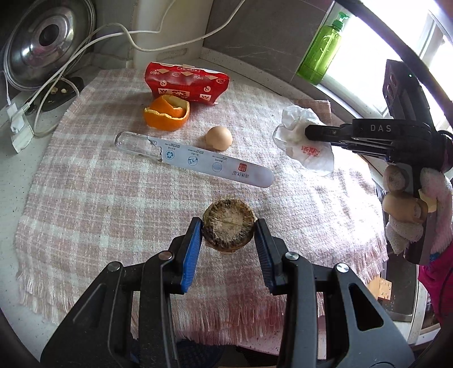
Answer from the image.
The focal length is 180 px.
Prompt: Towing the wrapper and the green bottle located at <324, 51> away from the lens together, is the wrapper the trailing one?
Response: yes

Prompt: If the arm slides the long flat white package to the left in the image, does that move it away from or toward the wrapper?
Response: away from

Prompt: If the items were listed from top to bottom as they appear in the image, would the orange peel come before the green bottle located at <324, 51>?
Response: no

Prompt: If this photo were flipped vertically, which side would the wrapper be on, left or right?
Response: right

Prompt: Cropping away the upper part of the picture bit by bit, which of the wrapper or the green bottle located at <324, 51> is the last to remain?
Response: the wrapper

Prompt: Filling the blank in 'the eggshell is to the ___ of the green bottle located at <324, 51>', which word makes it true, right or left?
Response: left

